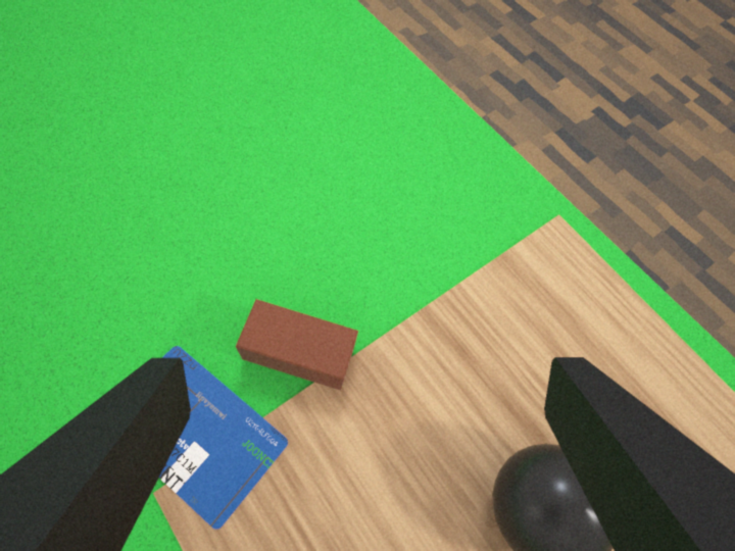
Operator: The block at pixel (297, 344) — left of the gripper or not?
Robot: Yes
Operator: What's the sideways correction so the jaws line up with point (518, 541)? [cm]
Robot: 6.7 cm to the right
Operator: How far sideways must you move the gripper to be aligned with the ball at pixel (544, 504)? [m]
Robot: 0.077 m to the right
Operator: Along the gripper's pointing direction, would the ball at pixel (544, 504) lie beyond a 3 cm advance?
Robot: Yes
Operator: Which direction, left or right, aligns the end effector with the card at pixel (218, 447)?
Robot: Left
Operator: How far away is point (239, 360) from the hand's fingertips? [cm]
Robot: 17.5 cm
